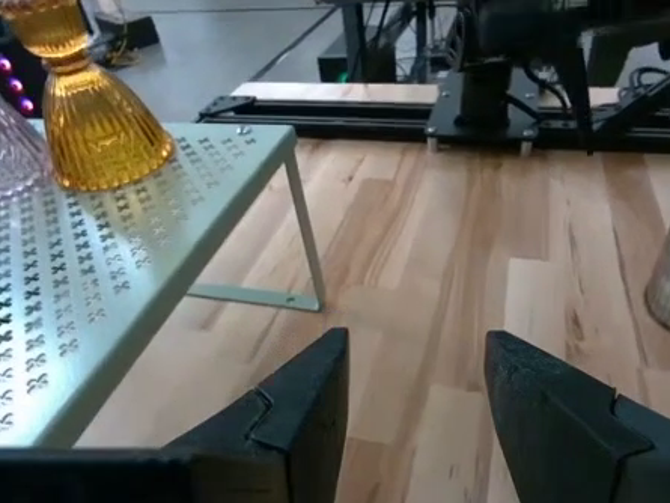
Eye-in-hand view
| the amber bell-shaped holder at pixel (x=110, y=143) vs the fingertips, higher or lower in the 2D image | higher |
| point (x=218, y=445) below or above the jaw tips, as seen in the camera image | below |
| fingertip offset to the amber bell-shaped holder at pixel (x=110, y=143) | left by 0.153m, up by 0.033m and forward by 0.173m |
